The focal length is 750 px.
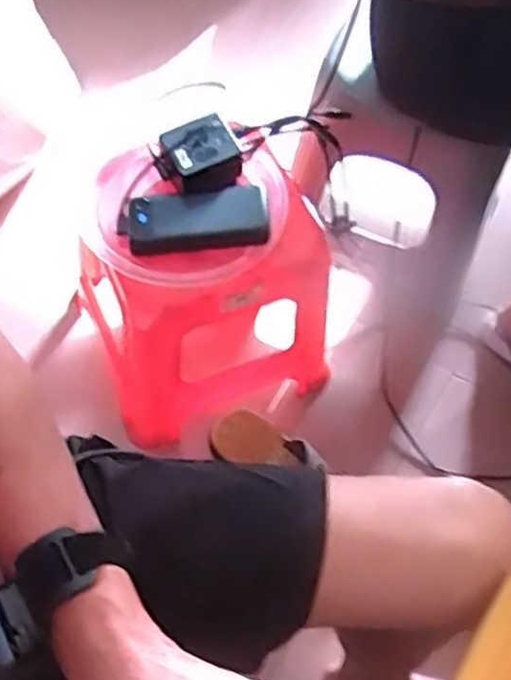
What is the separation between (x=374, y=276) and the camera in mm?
1077

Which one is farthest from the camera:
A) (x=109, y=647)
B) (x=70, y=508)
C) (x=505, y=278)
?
(x=505, y=278)

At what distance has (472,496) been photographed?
47.3 centimetres

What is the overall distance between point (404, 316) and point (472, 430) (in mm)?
191

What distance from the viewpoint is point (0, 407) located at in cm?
38.1

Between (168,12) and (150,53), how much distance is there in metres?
0.066

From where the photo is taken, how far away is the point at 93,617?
32.5 centimetres

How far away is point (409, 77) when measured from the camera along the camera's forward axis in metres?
0.847

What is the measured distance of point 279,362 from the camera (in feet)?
3.129

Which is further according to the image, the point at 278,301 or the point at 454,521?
the point at 278,301

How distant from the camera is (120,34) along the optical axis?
131.0 centimetres

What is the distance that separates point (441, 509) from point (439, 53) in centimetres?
52.4

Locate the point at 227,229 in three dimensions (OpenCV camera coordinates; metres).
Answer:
(-0.031, -0.115, 0.808)

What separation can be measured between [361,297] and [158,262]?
387 millimetres

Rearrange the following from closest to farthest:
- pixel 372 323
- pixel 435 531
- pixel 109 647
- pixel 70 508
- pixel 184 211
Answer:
pixel 109 647
pixel 70 508
pixel 435 531
pixel 184 211
pixel 372 323

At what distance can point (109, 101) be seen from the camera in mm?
1321

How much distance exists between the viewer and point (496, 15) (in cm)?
77.5

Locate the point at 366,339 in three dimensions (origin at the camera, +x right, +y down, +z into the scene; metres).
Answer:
(0.155, 0.001, 1.080)

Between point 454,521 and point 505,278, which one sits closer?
point 454,521

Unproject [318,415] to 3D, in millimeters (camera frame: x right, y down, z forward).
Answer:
(90, 110, 1081)

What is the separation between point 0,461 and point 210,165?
52.2cm

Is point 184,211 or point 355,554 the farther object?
point 184,211

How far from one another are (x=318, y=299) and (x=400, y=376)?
0.214 meters
